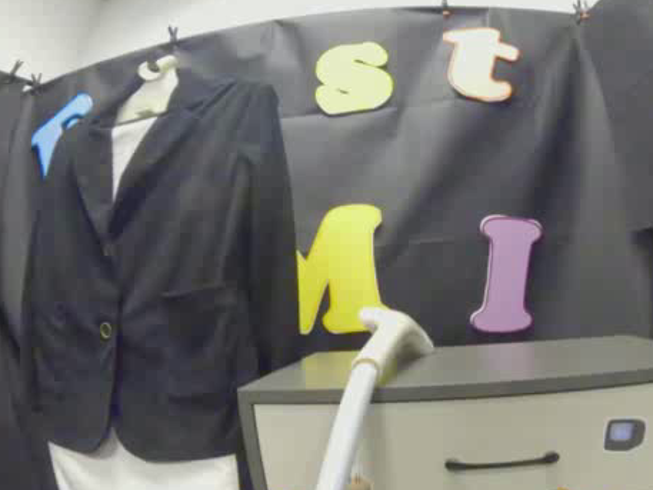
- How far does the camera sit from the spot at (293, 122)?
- ~118 centimetres
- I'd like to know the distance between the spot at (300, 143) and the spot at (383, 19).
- ~54 centimetres
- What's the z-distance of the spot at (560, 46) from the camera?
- ~111 centimetres
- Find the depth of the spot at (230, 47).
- ~131 centimetres
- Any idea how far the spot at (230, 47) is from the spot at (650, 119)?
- ~119 centimetres
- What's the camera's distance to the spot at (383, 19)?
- ~123 centimetres
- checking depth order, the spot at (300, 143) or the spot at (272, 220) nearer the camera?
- the spot at (272, 220)
